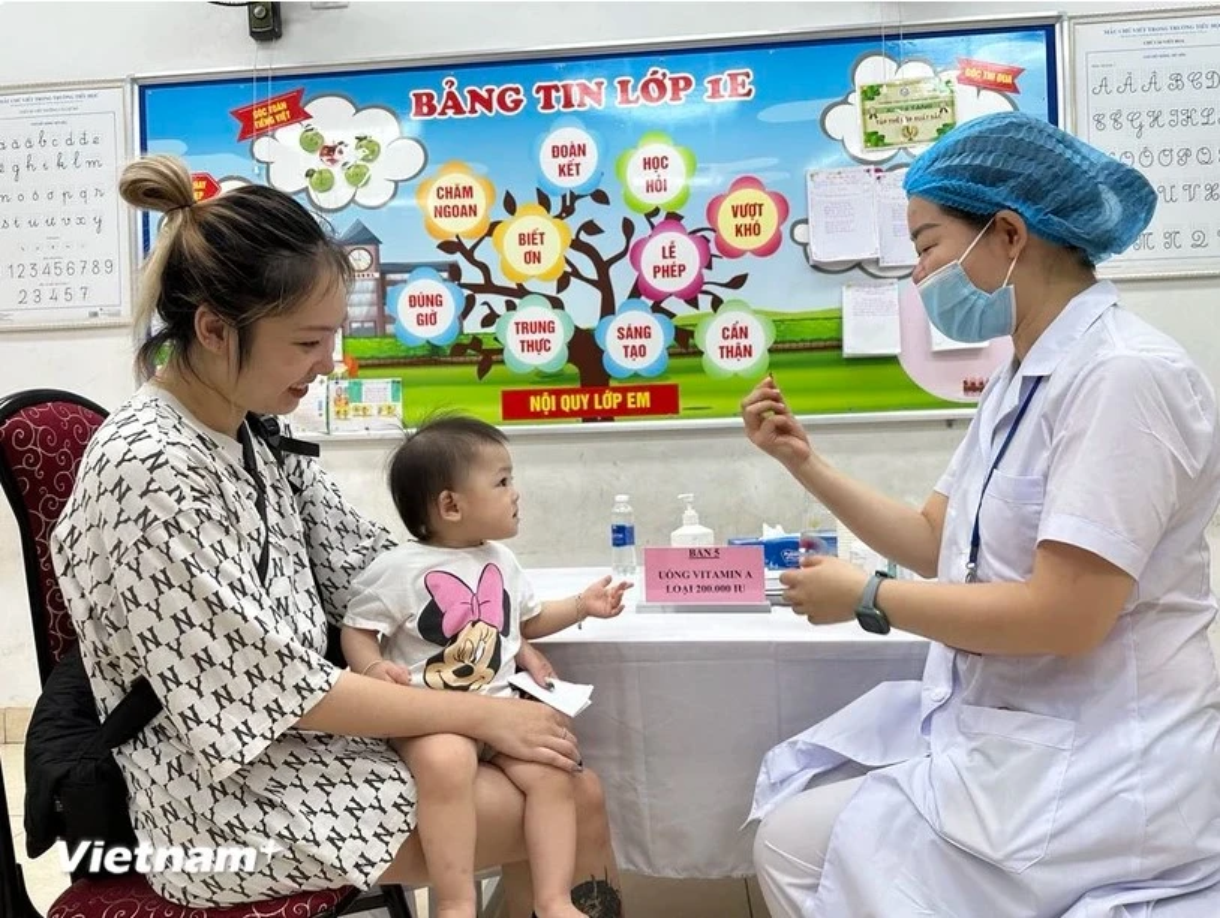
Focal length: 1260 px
Compare the tissue box at (790, 548) with the blue surgical cap at (1037, 181) and say which is bigger. I'd go with the blue surgical cap.
Depth estimate for the lanyard at (986, 481), please. 5.0 ft, roughly.
Give the depth of the blue surgical cap at (1037, 181) relative to the camera. Depth: 4.9 ft.
Let me know whether the blue face mask at (967, 303) exceeds 0.33 ft in width. Yes.
